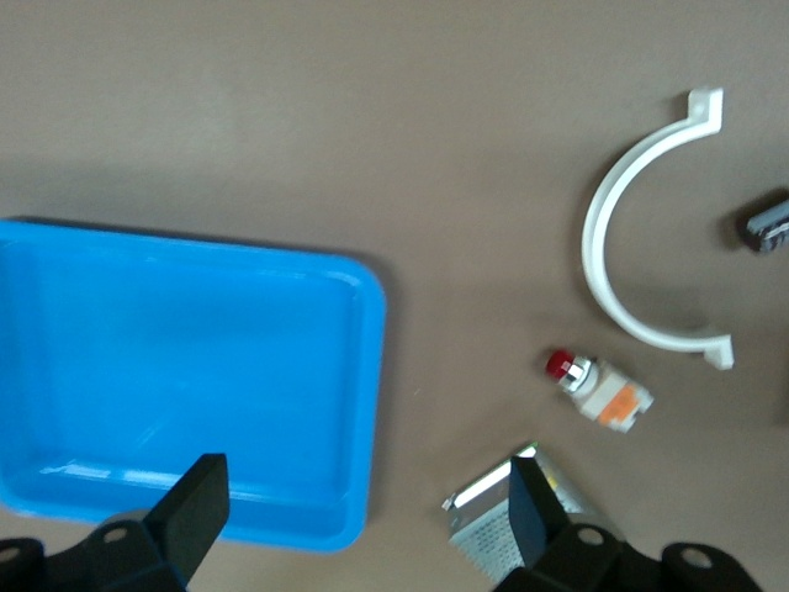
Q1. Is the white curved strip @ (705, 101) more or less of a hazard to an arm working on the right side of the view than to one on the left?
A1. more

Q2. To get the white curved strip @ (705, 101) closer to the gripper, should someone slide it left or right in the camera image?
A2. left

